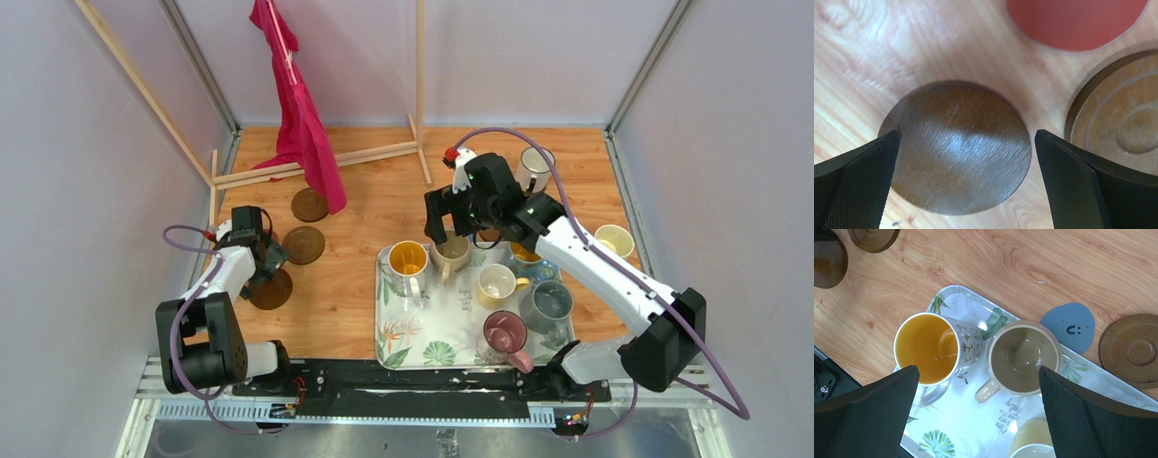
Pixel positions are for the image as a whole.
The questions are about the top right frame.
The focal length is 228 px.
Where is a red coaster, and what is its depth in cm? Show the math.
Position in the image: (1080, 8)
Endpoints: (1008, 14), (1140, 14)
Span in the image = 1140 - 1008 = 132 px
Actual span: about 7.9 cm
Distance from the camera = focal length * actual span / span in the image = 228 * 7.9 / 132 = 13.6 cm
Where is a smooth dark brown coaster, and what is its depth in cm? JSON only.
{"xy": [959, 145], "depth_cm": 15.8}
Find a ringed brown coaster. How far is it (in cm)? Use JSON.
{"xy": [1132, 116], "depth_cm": 15.5}
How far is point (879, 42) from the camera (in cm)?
14.2
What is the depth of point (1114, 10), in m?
0.13
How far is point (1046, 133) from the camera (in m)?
0.13
